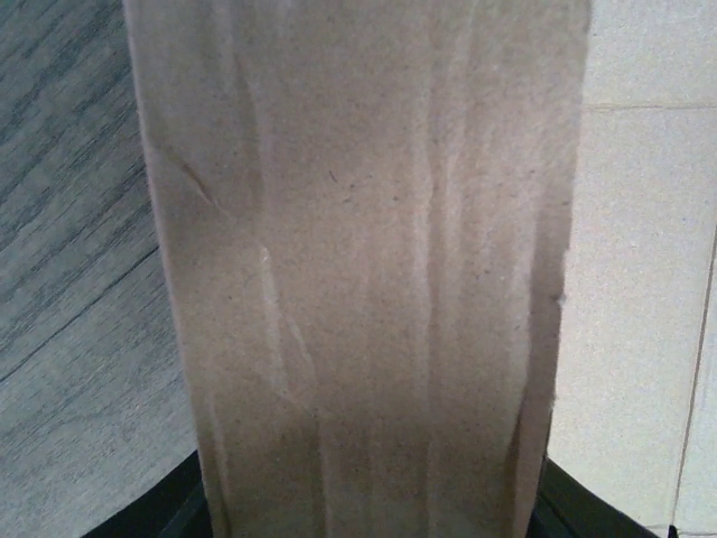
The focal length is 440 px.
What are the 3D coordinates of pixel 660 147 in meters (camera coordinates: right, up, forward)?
(0.105, 0.044, 0.153)

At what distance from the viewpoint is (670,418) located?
178mm

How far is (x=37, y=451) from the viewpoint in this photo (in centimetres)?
16.3

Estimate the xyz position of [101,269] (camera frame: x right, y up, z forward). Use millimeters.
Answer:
(-89, 1, 149)

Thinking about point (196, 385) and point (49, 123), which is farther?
point (49, 123)

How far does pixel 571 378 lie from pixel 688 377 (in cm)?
4.9

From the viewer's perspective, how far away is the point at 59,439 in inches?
6.38

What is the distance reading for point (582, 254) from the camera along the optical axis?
0.161 metres

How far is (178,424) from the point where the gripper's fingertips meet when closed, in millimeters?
101

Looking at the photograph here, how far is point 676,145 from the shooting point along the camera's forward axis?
0.153 m

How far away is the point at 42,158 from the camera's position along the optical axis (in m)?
0.139

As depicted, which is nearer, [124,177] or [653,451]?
[124,177]

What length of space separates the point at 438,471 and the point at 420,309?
0.076ft

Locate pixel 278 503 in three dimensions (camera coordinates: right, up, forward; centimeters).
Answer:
(-1.2, -3.2, 6.1)

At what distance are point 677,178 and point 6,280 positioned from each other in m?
0.237

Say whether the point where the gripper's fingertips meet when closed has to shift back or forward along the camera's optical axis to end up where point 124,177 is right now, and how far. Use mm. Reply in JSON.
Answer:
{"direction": "forward", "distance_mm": 47}

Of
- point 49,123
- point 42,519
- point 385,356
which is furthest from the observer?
point 42,519

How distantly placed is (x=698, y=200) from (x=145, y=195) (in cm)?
19.5

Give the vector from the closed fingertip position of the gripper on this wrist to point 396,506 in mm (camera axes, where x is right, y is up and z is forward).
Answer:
(4, 2, -34)

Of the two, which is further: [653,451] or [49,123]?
[653,451]

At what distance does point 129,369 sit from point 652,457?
8.34 inches

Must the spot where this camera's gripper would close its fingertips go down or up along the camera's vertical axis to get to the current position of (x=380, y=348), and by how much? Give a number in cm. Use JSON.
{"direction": "up", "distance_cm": 2.5}

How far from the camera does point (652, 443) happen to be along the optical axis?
181 mm

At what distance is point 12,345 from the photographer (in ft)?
0.500

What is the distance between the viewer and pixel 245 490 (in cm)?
6.0

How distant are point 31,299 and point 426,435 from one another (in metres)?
0.153

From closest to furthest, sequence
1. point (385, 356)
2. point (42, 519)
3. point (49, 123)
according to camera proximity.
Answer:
1. point (385, 356)
2. point (49, 123)
3. point (42, 519)
